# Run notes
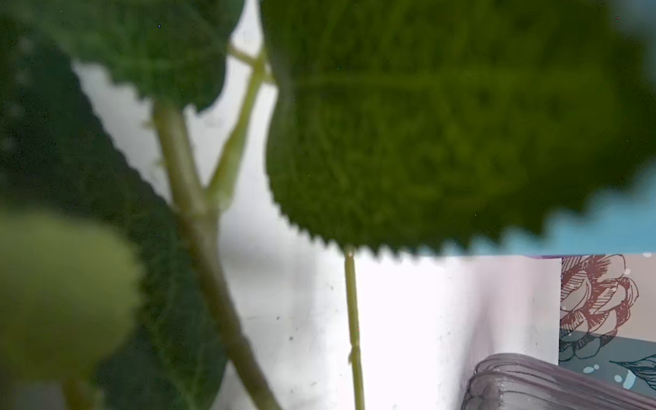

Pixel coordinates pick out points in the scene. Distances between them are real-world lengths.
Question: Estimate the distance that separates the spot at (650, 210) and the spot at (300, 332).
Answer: about 10.1 centimetres

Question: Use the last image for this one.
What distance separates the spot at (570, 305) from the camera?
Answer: about 60.4 centimetres

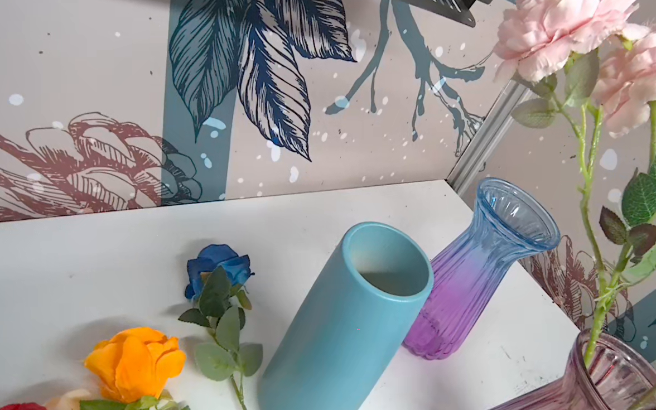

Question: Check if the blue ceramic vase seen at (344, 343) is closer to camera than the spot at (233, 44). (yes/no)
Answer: yes

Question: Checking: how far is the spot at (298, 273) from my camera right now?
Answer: about 51.6 centimetres

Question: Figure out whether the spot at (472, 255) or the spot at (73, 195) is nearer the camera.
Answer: the spot at (472, 255)

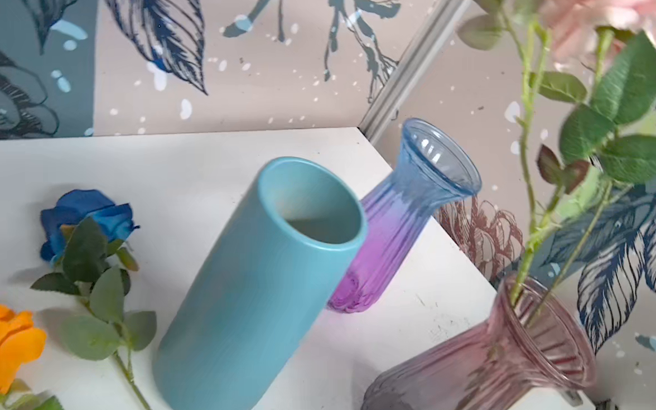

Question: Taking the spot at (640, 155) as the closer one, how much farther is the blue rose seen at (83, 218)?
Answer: about 11.2 centimetres

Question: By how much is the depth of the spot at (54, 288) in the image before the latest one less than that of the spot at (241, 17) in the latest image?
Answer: 12.3 centimetres

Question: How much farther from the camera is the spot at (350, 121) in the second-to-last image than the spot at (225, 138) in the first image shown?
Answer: 53.1 centimetres

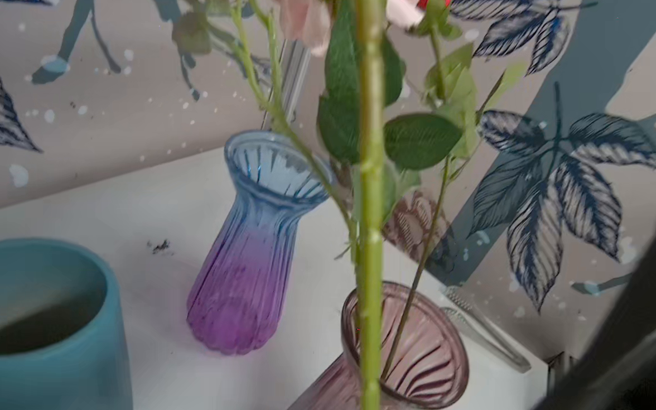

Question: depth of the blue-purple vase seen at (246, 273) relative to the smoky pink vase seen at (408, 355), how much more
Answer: about 8.9 centimetres

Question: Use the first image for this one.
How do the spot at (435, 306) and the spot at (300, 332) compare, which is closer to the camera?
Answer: the spot at (300, 332)

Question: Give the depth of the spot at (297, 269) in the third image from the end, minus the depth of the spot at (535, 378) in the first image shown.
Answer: 30.9 centimetres

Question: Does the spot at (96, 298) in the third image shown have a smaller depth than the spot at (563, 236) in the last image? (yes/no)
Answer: yes

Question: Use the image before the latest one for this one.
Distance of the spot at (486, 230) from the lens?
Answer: about 76.5 centimetres

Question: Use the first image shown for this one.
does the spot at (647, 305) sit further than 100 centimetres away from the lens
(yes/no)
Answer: no

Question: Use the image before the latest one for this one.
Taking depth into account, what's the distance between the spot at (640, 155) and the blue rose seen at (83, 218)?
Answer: about 40.4 centimetres

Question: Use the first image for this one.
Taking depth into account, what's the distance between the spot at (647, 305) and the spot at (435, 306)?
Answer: about 56.3 centimetres

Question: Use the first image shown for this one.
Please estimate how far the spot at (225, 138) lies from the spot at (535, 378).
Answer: about 22.1 centimetres

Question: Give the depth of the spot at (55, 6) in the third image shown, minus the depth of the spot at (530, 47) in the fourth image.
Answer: -16.2 centimetres

